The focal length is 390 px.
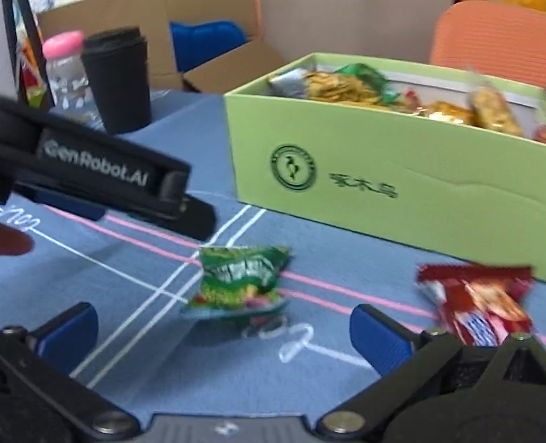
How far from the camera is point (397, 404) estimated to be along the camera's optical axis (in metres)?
0.064

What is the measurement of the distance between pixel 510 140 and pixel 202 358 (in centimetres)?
20.5

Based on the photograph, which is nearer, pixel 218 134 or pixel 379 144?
pixel 379 144

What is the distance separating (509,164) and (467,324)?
94mm

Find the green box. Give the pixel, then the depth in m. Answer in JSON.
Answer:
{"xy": [403, 187], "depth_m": 0.239}

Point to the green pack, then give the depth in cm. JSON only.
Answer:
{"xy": [239, 278], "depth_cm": 20.6}

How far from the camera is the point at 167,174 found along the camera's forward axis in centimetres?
13.0

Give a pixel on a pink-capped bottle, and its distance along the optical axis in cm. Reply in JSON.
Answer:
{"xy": [62, 71], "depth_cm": 46.1}

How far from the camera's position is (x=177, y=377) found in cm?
18.6

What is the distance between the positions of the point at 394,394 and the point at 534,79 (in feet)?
2.256

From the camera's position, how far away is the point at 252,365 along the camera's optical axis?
0.191 meters

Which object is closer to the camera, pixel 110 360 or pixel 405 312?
pixel 110 360

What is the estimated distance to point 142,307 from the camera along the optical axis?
8.88 inches

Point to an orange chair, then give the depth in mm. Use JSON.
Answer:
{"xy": [509, 39], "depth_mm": 535}

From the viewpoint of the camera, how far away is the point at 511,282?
0.185m

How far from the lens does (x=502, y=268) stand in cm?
19.3

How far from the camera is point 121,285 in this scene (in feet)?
0.794

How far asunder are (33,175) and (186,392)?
0.126m

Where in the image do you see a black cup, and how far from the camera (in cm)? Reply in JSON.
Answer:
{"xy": [117, 81], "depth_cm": 42.0}

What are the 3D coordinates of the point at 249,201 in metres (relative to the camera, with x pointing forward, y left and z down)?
(0.311, 0.019, -0.015)

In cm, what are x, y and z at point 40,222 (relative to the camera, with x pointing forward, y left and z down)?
(30.7, 20.5, 0.1)

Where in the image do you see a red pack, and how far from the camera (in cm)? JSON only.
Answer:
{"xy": [477, 304], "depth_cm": 17.6}
